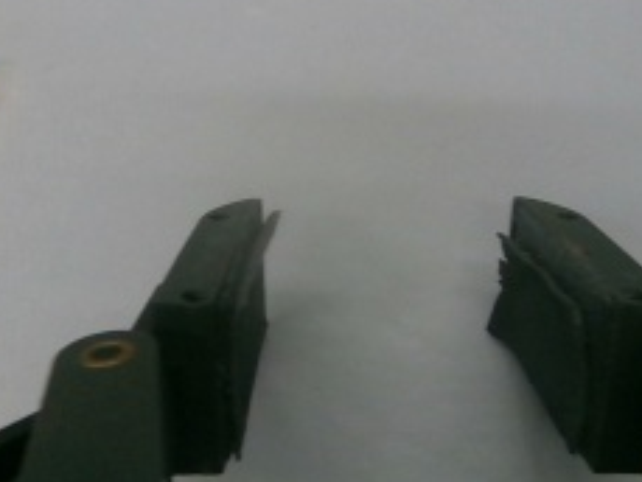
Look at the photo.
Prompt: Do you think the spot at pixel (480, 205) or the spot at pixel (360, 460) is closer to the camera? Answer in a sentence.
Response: The spot at pixel (360, 460) is nearer the lens.

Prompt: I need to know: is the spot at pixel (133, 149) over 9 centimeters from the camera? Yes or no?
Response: Yes

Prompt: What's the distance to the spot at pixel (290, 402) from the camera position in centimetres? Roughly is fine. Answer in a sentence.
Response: The spot at pixel (290, 402) sits about 11 centimeters away.

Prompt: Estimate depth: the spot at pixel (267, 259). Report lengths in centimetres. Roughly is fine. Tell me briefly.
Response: Approximately 12 centimeters.

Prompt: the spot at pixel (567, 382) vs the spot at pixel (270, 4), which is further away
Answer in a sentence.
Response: The spot at pixel (270, 4) is further.

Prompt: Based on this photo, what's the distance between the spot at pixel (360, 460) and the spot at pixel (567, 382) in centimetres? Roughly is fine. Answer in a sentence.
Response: They're about 4 centimeters apart.

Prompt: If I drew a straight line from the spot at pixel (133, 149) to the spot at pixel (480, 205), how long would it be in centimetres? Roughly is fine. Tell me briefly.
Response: About 8 centimeters, straight-line.

